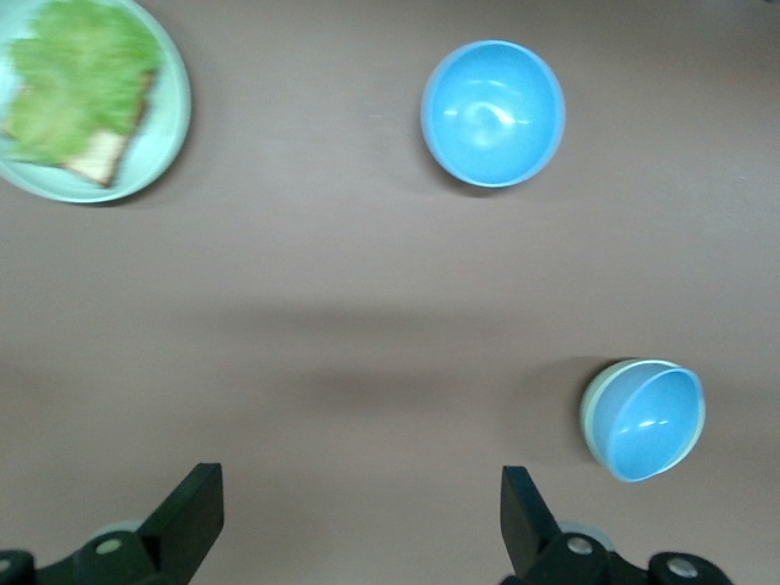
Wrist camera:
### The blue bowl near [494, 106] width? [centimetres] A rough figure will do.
about 14 centimetres

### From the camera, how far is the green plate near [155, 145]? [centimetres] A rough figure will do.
about 46 centimetres

